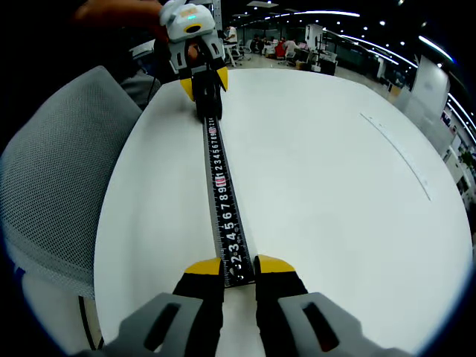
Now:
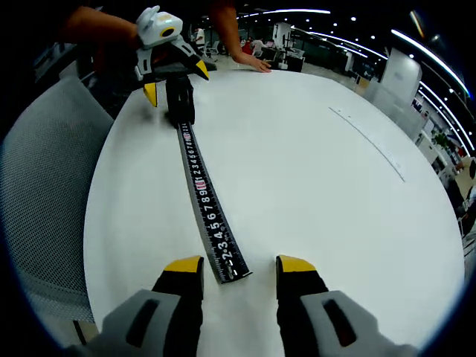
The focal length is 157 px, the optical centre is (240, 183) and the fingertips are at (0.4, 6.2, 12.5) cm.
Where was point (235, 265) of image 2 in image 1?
[243, 270]
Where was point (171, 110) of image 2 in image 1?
[197, 104]
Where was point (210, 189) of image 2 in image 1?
[230, 186]
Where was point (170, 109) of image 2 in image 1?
[197, 103]
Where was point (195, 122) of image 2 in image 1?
[223, 117]
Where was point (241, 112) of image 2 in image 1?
[270, 111]
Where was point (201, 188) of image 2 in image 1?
[221, 185]
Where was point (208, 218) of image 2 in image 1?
[223, 217]
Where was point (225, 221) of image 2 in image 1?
[240, 222]
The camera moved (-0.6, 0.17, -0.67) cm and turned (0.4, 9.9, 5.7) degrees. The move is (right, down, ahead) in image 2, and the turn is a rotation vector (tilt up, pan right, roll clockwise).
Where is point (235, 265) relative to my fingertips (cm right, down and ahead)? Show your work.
Same point in image 1: (243, 270)
Lens distortion: too large to triangulate
Depth ≈ 11.4 cm
Right of the camera ≈ -0.4 cm
Down from the camera ≈ 6.6 cm
From the fingertips = (right, down, depth) − fingertips = (-0.4, 6.6, 11.4) − (0.4, 6.2, 12.5) = (-0.8, 0.4, -1.1) cm
Would the fingertips close on that exact spot? yes
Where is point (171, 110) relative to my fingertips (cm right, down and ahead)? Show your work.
Same point in image 1: (197, 104)
Lens distortion: too large to triangulate
Depth ≈ 23.1 cm
Right of the camera ≈ -11.8 cm
Down from the camera ≈ -12.6 cm
From the fingertips = (right, down, depth) − fingertips = (-11.8, -12.6, 23.1) − (0.4, 6.2, 12.5) = (-12.2, -18.8, 10.6) cm
Would the fingertips close on that exact spot? no
